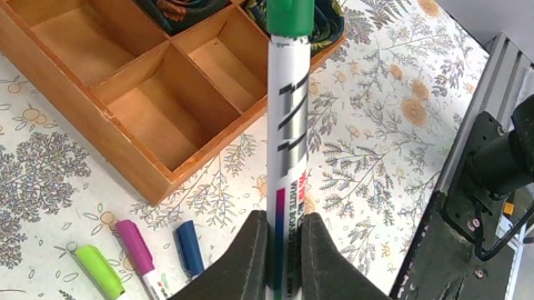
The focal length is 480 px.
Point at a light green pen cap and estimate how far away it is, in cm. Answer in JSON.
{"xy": [99, 270], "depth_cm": 32.0}
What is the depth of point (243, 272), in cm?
9.4
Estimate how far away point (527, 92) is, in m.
0.734
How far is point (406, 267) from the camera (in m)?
0.470
